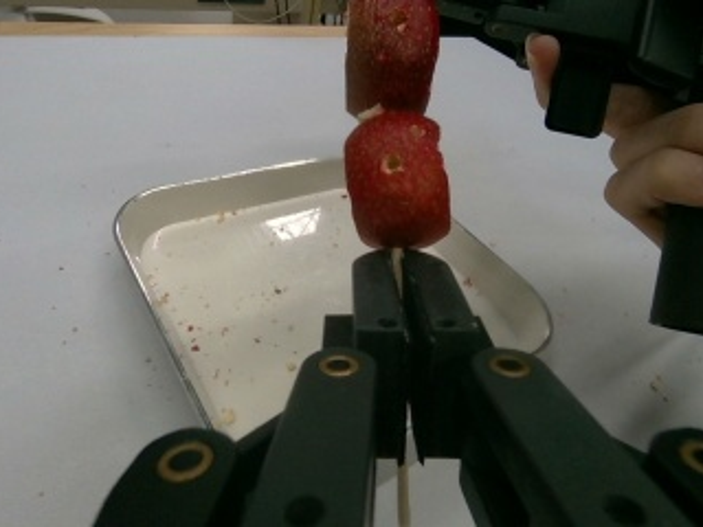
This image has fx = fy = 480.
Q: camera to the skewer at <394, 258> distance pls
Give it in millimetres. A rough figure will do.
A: Approximately 103 mm
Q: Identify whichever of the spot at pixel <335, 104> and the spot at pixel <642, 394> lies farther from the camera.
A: The spot at pixel <335, 104>
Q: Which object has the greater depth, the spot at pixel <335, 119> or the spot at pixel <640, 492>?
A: The spot at pixel <335, 119>
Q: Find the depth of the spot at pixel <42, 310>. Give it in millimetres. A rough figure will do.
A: Approximately 178 mm
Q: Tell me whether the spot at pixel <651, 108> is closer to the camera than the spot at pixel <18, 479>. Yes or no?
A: No
